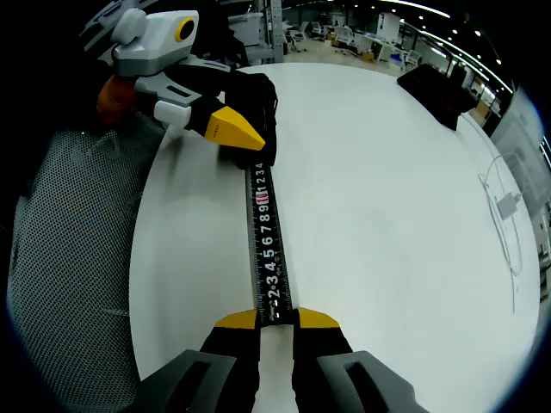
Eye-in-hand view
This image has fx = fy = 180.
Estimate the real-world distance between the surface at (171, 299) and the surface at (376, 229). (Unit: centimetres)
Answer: 19.4 cm
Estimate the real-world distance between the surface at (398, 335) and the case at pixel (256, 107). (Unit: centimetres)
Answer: 24.4 cm
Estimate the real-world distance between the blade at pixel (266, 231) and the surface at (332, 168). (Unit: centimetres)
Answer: 10.0 cm
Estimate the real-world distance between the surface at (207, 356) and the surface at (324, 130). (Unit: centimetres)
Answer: 24.0 cm
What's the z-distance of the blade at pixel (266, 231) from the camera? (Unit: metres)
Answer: 0.135 m
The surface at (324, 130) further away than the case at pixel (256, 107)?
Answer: Yep
